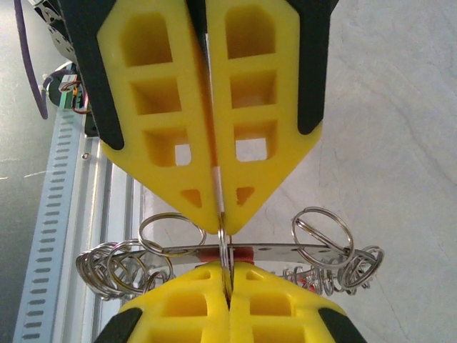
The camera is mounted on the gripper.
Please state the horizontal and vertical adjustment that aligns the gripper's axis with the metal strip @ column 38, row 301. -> 206 millimeters to the left and 188 millimeters down.
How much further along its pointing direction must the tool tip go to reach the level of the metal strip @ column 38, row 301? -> 141 millimeters.
